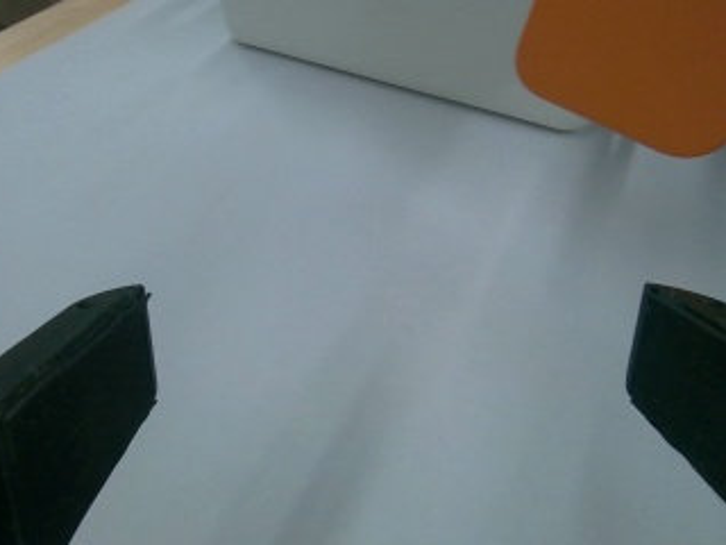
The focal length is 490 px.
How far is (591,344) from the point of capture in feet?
0.71

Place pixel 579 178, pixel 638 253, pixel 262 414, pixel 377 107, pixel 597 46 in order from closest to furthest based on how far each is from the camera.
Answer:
pixel 597 46
pixel 262 414
pixel 638 253
pixel 579 178
pixel 377 107

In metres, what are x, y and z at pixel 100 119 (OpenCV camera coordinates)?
(-0.167, -0.098, 0.304)

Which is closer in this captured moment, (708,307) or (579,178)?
(708,307)

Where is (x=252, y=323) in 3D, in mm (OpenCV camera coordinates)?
(-49, 23, 217)

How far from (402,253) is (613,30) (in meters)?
0.12

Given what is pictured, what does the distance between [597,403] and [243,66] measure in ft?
0.99

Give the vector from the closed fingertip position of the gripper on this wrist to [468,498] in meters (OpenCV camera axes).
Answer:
(0.033, 0.073, 0.062)

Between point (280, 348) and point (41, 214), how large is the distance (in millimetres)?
156

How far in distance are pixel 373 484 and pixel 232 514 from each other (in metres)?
0.05

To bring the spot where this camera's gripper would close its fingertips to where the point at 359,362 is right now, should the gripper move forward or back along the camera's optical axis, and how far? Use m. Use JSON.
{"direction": "forward", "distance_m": 0.094}

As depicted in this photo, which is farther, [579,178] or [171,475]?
[579,178]

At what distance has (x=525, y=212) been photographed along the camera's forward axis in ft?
0.87

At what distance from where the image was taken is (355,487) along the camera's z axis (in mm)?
177

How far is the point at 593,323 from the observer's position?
0.22 meters

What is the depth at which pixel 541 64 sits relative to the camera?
0.586ft

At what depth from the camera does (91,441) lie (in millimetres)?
70

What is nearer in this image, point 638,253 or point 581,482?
point 581,482

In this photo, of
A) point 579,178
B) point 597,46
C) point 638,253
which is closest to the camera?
point 597,46

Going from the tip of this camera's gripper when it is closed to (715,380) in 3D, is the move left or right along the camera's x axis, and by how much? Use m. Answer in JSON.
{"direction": "right", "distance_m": 0.049}

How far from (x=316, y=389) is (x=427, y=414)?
4.5 centimetres

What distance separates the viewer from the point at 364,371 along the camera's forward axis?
0.20 meters

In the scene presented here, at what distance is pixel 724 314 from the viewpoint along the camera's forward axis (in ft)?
0.26

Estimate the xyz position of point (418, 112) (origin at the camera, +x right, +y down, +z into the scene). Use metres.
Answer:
(0.035, -0.102, 0.316)

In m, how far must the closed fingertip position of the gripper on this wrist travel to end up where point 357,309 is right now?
0.11

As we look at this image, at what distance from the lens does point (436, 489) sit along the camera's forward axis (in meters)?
0.18

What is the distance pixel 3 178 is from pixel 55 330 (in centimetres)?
26.3
